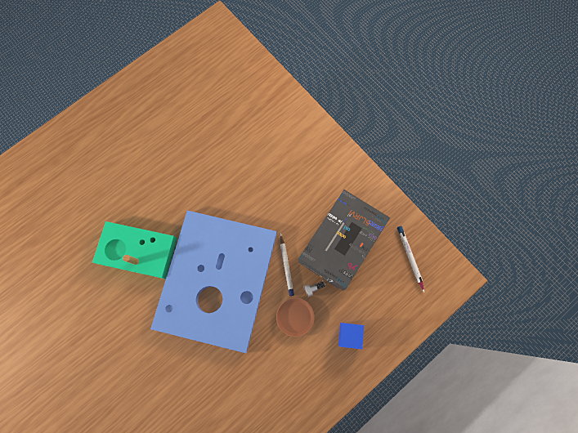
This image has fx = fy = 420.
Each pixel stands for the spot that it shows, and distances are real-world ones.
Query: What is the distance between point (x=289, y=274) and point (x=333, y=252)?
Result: 9 centimeters.
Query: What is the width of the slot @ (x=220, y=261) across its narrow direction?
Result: 1 centimeter.
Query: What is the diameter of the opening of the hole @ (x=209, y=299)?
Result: 5 centimeters.
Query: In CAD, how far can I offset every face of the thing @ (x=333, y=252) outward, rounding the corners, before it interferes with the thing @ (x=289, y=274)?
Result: 2 centimeters.
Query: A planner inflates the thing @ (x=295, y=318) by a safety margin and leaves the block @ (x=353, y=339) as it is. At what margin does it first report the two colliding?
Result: 5 centimeters.
